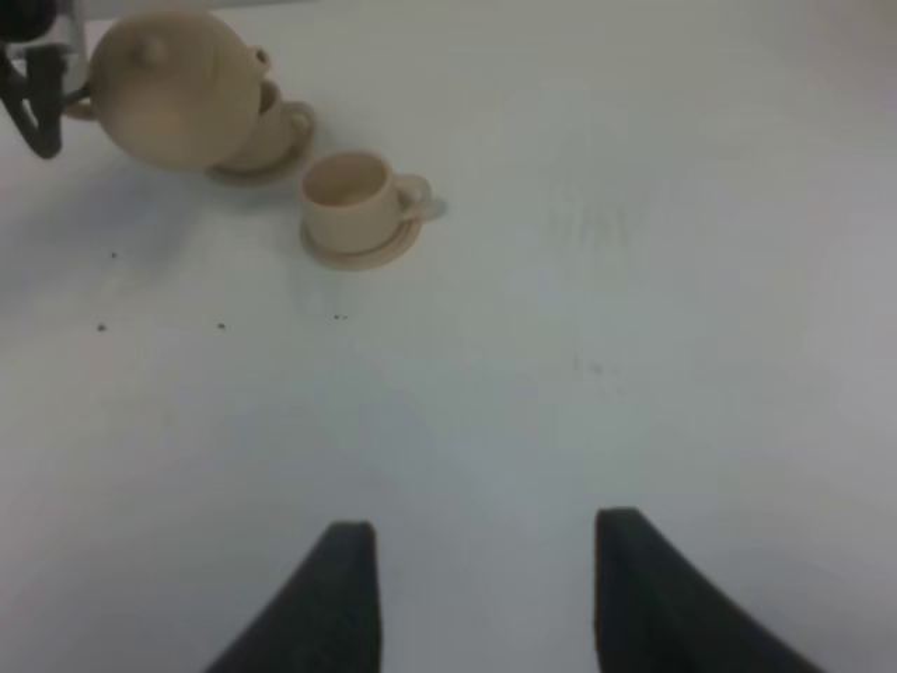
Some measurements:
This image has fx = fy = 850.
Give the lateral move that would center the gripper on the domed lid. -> Left: 13.3 cm.
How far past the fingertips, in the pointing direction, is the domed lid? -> Approximately 36.5 cm.
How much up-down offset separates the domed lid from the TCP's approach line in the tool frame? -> Up: 2.6 cm.
